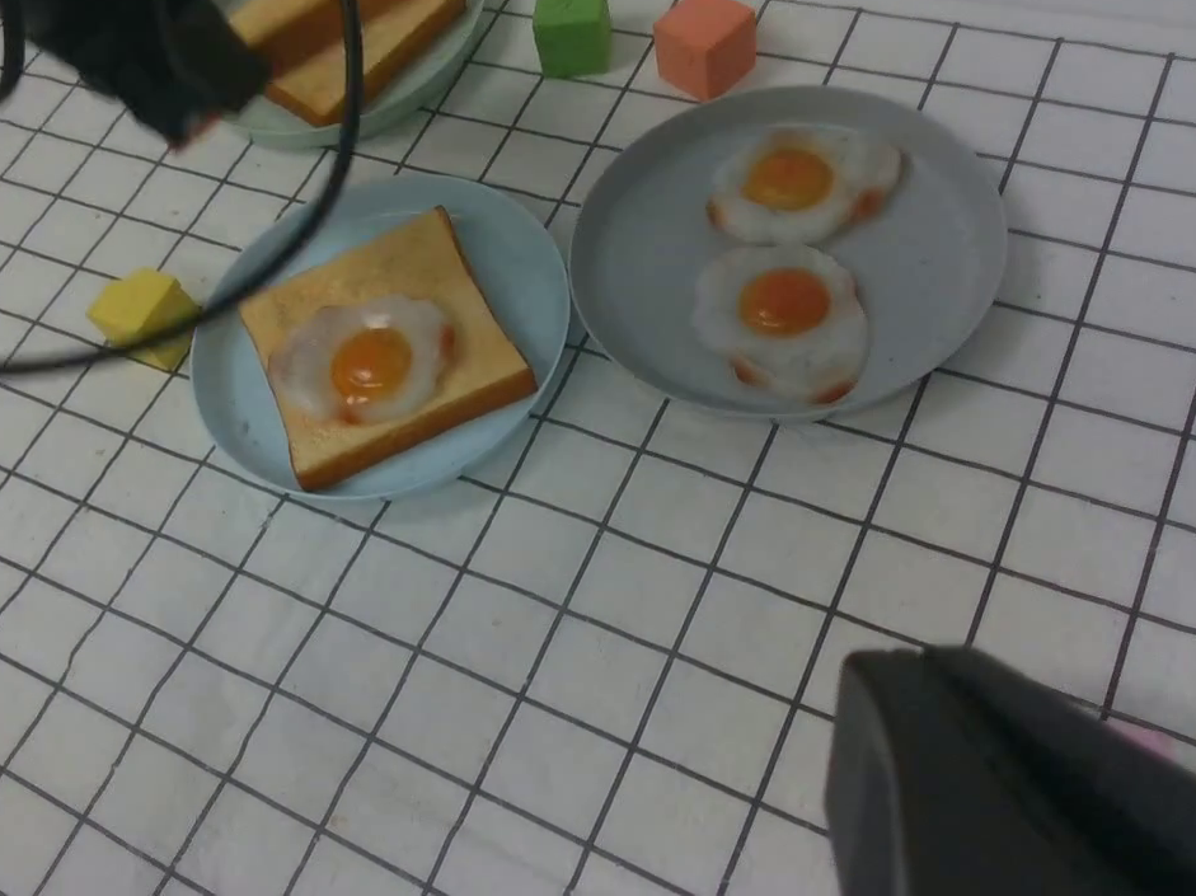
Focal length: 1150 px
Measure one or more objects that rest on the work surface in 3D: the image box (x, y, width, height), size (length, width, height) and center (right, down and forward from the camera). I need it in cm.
1. gray plate: [569, 86, 438, 333], [18.2, 17.1, 1.7], [8.1, -9.2, 54.1] cm

